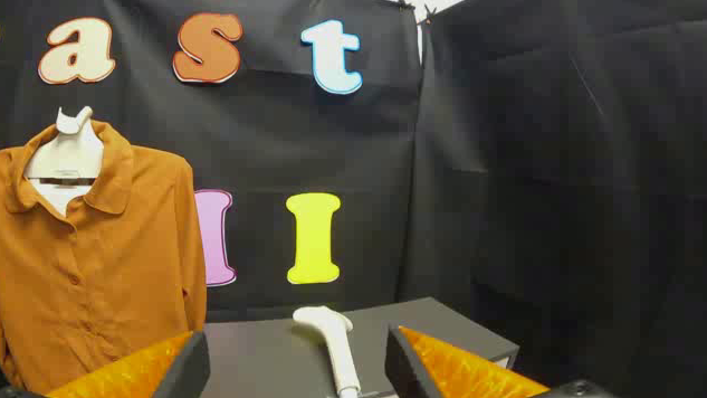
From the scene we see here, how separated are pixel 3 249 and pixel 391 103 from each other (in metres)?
1.161

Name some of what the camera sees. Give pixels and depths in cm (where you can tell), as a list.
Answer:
- black cloth wall (581,157): 75.8 cm
- white hanger (68,151)
- dark grey tabletop (268,369): 51.9 cm
- rust-orange button-up shirt (85,267): 45.8 cm

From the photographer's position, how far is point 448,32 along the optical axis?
1.153 m

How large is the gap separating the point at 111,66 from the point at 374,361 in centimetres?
103.9

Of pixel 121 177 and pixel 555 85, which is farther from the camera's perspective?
pixel 555 85

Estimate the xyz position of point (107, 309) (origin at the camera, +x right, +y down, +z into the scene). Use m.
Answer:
(-0.388, 0.213, 0.470)

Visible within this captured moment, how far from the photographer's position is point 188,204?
551 mm

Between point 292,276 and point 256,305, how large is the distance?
0.498 ft

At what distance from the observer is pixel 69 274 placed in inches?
17.49

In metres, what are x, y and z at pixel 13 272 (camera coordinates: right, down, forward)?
(-0.550, 0.153, 0.396)

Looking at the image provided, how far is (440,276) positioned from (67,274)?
1097 millimetres

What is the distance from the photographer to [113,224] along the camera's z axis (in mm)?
484

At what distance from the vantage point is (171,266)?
518 millimetres

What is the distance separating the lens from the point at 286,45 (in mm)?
1010

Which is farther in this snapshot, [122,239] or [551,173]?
[551,173]

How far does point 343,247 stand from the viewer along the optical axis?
116.3 cm

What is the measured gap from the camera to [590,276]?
0.723 m

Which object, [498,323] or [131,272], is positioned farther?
[498,323]
